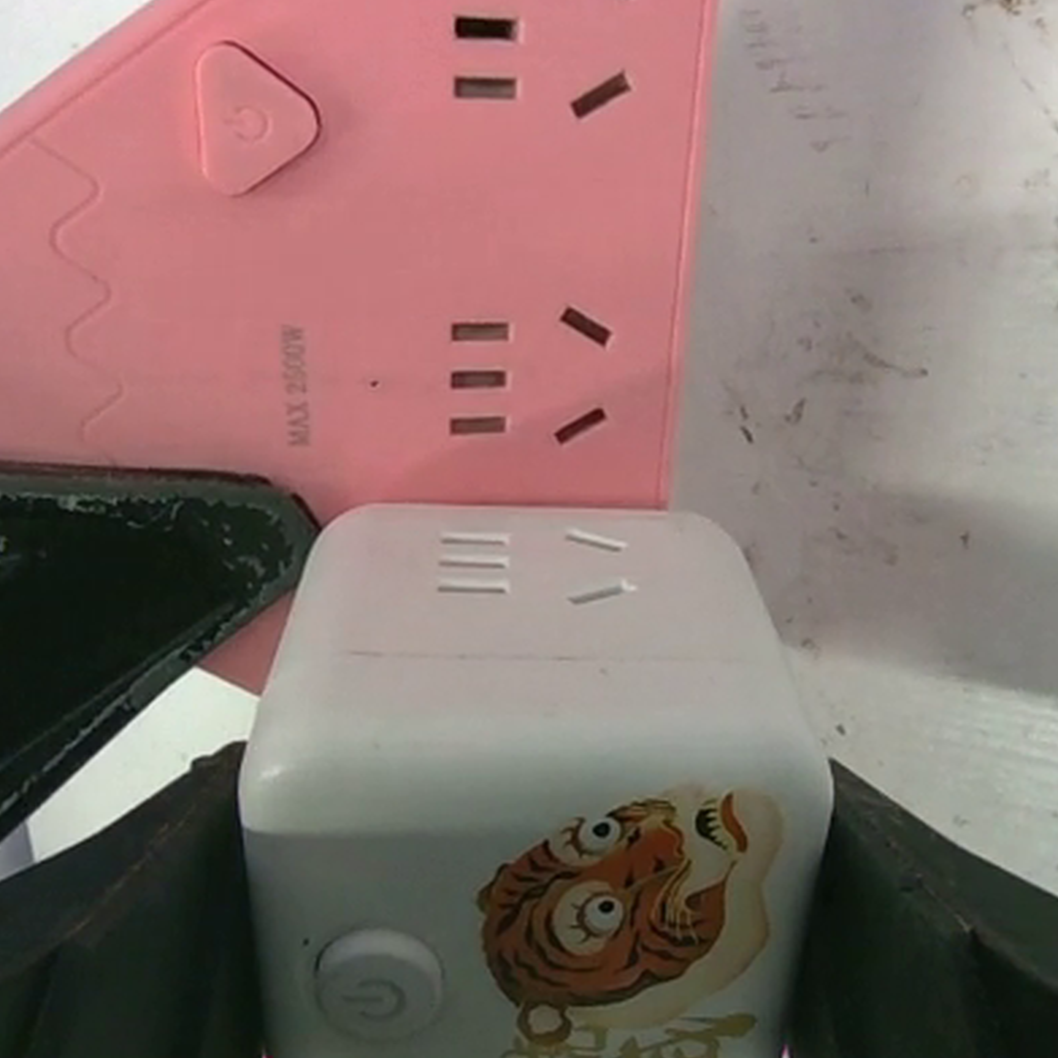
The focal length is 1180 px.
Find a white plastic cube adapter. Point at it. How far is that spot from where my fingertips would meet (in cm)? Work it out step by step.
Where the fingertips would meet: pixel (527, 765), depth ≈ 14.9 cm
White plastic cube adapter: pixel (539, 772), depth ≈ 10.7 cm
Forward = object depth - fingertip depth = 10.7 - 14.9 = -4.2 cm
Right of the fingertips ≈ 0.2 cm
Down from the fingertips ≈ -0.4 cm
Straight-line distance = sqrt(forward^2 + right^2 + down^2) = sqrt((-4.2)^2 + 0.2^2 + (-0.4)^2) = 4.2 cm
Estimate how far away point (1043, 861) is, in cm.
19.4
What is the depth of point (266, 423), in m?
0.15
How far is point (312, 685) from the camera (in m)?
0.11
